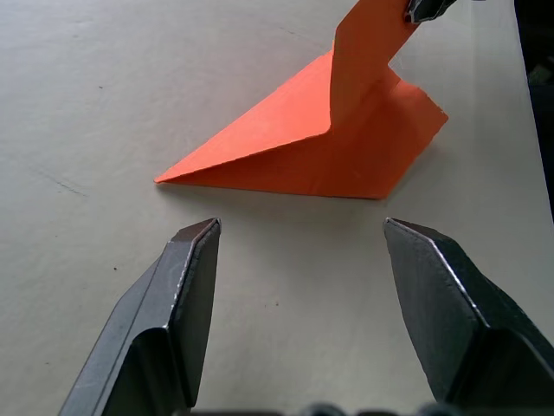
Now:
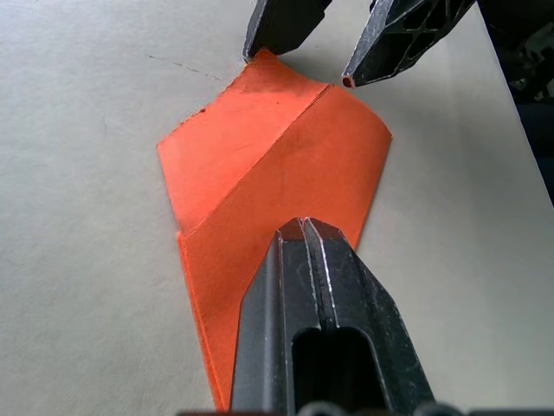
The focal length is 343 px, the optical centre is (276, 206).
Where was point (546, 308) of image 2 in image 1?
[504, 195]
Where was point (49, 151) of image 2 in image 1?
[205, 82]
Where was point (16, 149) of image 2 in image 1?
[188, 80]
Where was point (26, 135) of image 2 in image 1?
[191, 72]
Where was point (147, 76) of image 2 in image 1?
[249, 40]
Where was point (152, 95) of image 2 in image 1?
[254, 52]
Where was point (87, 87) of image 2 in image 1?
[216, 46]
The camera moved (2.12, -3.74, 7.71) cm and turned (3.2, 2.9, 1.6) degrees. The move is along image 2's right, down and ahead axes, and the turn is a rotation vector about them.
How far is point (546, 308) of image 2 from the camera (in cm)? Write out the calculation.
In image 1: (504, 195)
Lens distortion: too large to triangulate
Depth by eye ≈ 12.7 cm
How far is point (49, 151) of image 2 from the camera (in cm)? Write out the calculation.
In image 1: (205, 82)
Lens distortion: small
Corrected for the turn = (205, 82) rotated by (-3.2, -2.9, -1.6) degrees = (185, 104)
Parallax in x = 185 − 49 = 136 px
Pixels from centre = 185 − 276 = -91 px
Depth = (focal length × move right − pixels from centre × move ahead) / parallax = (343 × 2.12 − (-91) × 7.71) / 136 = (727.16 − (-701.61)) / 136 = 1428.77 / 136 = 10.5 cm
